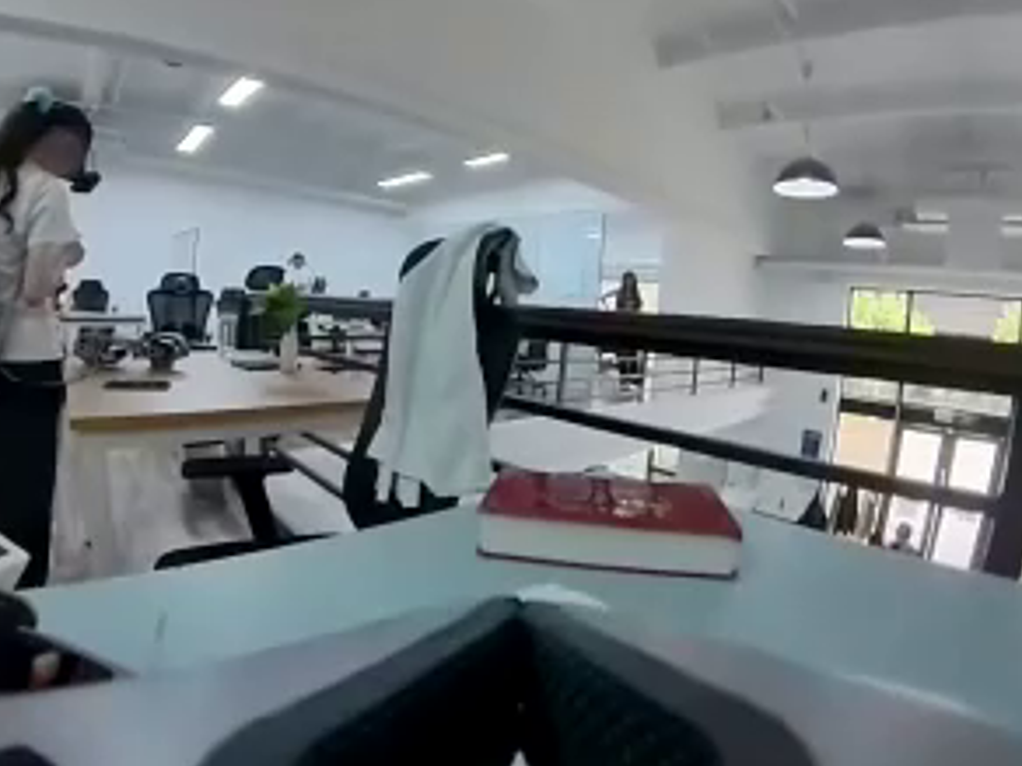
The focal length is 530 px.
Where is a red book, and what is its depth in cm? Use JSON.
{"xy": [610, 526], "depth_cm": 51.3}
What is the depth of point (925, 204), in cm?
527.4
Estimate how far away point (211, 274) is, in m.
5.429
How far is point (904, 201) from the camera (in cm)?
544.3
